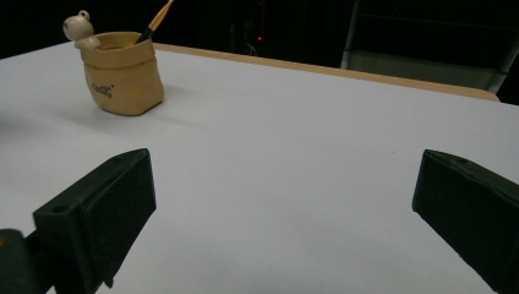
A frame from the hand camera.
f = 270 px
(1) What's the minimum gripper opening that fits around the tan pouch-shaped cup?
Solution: Roughly 7.7 cm.
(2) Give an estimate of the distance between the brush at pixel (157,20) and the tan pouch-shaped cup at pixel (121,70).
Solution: Roughly 6.6 cm.
